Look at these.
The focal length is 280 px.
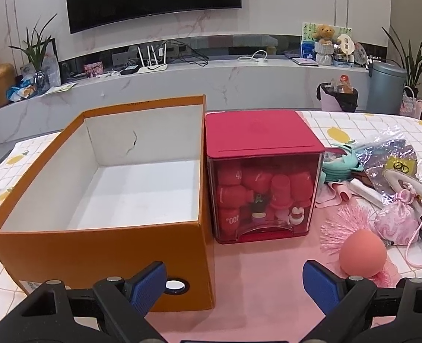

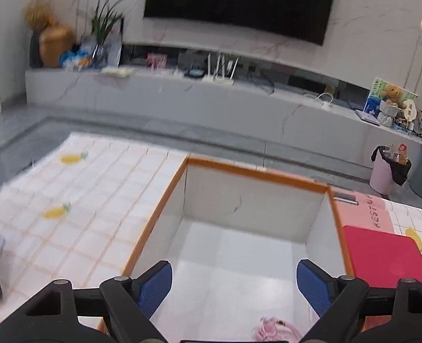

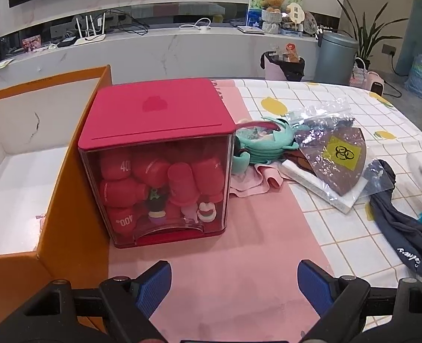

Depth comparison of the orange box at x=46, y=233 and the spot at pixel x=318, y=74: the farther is the spot at pixel x=318, y=74.
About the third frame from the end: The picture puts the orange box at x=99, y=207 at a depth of thirty-eight centimetres.
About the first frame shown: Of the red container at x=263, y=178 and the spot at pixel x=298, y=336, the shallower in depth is the spot at pixel x=298, y=336.
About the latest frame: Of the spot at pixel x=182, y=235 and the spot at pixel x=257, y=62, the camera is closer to the spot at pixel x=182, y=235.
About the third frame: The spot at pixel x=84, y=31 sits one hundred fifty centimetres from the camera.
